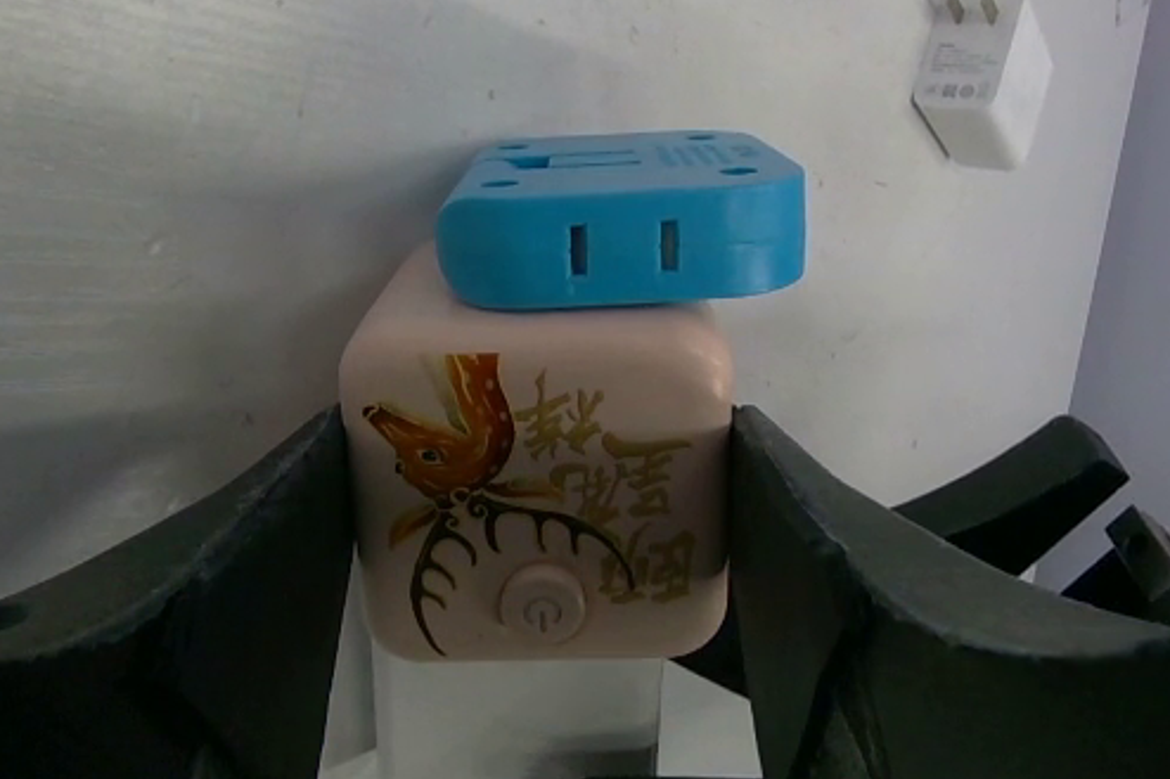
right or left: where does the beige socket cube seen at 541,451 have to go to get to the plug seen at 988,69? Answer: right
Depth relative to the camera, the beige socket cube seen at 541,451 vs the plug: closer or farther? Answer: closer
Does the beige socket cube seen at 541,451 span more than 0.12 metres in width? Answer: no
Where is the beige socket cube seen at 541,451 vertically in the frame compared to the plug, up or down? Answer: down
